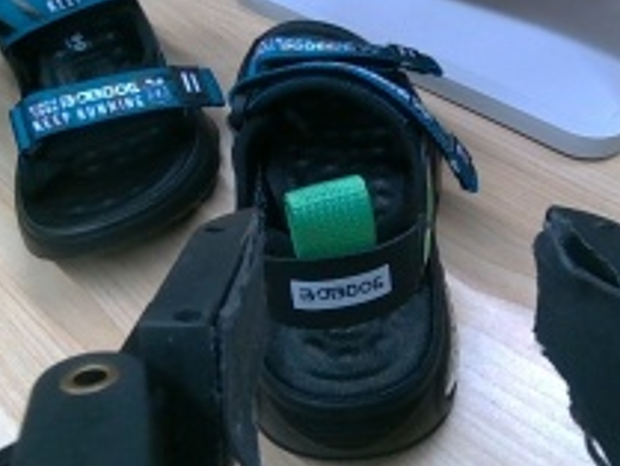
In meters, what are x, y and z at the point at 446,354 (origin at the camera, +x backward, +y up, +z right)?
(-0.203, -0.038, 0.043)

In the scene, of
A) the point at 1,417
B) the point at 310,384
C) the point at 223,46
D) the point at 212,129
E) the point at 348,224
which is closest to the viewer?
the point at 348,224

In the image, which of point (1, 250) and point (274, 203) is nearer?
point (274, 203)

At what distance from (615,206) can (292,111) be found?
0.475 feet

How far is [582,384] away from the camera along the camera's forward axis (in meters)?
0.088

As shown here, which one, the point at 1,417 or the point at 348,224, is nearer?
the point at 348,224

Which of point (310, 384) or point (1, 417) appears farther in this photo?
point (1, 417)

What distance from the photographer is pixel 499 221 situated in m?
0.264

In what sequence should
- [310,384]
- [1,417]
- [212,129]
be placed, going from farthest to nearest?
[212,129], [1,417], [310,384]

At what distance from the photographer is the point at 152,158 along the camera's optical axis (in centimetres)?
26.5

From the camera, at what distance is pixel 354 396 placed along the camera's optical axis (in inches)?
7.47

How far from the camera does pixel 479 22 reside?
12.90 inches

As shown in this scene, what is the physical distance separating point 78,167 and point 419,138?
136 mm

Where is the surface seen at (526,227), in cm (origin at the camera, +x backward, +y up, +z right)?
(-26.0, 0.3, 8.9)

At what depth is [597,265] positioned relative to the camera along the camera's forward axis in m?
0.085

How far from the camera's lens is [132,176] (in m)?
0.260

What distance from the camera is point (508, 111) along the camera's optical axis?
0.947ft

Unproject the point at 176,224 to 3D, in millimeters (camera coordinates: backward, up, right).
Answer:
(-277, 4, -56)

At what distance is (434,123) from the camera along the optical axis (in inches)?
8.14

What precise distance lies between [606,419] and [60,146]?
227mm

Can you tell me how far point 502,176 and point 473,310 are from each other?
0.069 m

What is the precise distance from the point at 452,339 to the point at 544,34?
18.8 cm

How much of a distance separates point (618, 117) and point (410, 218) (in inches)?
5.69
